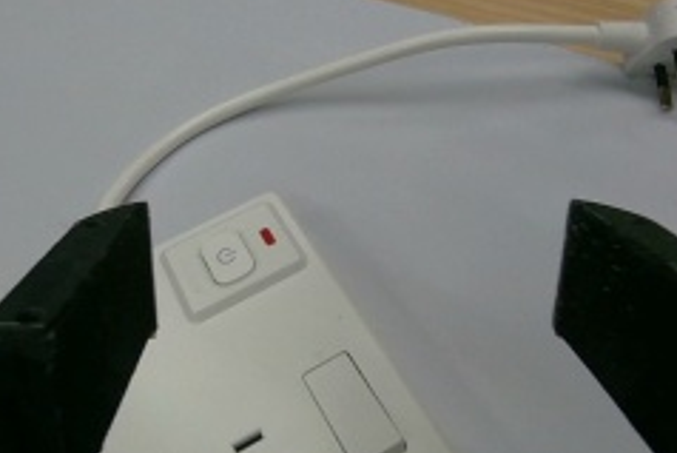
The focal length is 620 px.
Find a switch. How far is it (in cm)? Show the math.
Pixel: (368, 437)
Endpoints: (331, 426), (378, 398)
Size in pixels = sqrt((378 - 331)^2 + (426 - 398)^2) = 55 px
Physical size: about 1.3 cm
Distance from the camera = focal length * physical size / size in pixels = 620 * 1.3 / 55 = 14.7 cm
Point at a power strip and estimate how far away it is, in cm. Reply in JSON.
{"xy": [277, 443], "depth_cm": 15.2}
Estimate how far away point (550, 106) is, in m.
0.24
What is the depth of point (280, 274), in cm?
18.0
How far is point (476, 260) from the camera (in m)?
0.20
